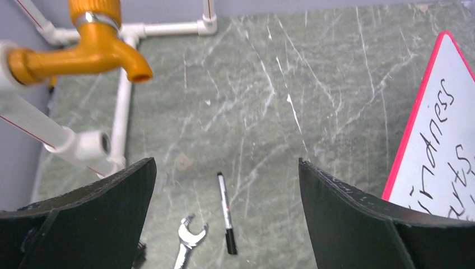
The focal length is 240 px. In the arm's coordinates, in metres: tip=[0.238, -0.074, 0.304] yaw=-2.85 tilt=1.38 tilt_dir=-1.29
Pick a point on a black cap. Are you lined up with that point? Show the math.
Black cap: pixel (229, 235)
Spot straight below the gripper: (223, 227)
Error right in the picture ≈ 0.011 m
Error up in the picture ≈ -0.013 m
Picture right, in the arm's axes = (cos(yaw), sin(yaw)) = (cos(-2.85), sin(-2.85)) = (-0.958, -0.287)
Picture up, in the arm's axes = (-sin(yaw), cos(yaw)) = (0.287, -0.958)
Move = error right · picture right + error up · picture up = 0.011 · (-0.958, -0.287) + (-0.013) · (0.287, -0.958) = (-0.014, 0.009) m
New position = tip + move = (0.238, -0.074) + (-0.014, 0.009) = (0.224, -0.065) m
Length of the move = √((-0.014)² + 0.009²) = 0.017 m
Lined up (within 0.02 m)? 0.017 < 0.02, so yes
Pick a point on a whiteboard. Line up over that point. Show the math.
Whiteboard: pixel (431, 180)
Spot straight below the gripper: (223, 227)
Error right in the picture ≈ 0.274 m
Error up in the picture ≈ 0.043 m
Picture right, in the arm's axes = (cos(yaw), sin(yaw)) = (cos(-2.85), sin(-2.85)) = (-0.958, -0.287)
Picture up, in the arm's axes = (-sin(yaw), cos(yaw)) = (0.287, -0.958)
Move = error right · picture right + error up · picture up = 0.274 · (-0.958, -0.287) + 0.043 · (0.287, -0.958) = (-0.250, -0.120) m
New position = tip + move = (0.238, -0.074) + (-0.250, -0.120) = (-0.012, -0.194) m
Length of the move = √((-0.250)² + (-0.120)²) = 0.277 m
Lined up before the move (within 0.02 m)? 0.277 ≥ 0.02, so no
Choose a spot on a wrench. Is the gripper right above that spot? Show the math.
Wrench: pixel (190, 240)
Spot straight below the gripper: (223, 227)
Error right in the picture ≈ -0.053 m
Error up in the picture ≈ -0.022 m
Picture right, in the arm's axes = (cos(yaw), sin(yaw)) = (cos(-2.85), sin(-2.85)) = (-0.958, -0.287)
Picture up, in the arm's axes = (-sin(yaw), cos(yaw)) = (0.287, -0.958)
Move = error right · picture right + error up · picture up = -0.053 · (-0.958, -0.287) + (-0.022) · (0.287, -0.958) = (0.044, 0.036) m
New position = tip + move = (0.238, -0.074) + (0.044, 0.036) = (0.282, -0.038) m
Length of the move = √(0.044² + 0.036²) = 0.057 m
Lined up (within 0.02 m)? 0.057 ≥ 0.02, so no
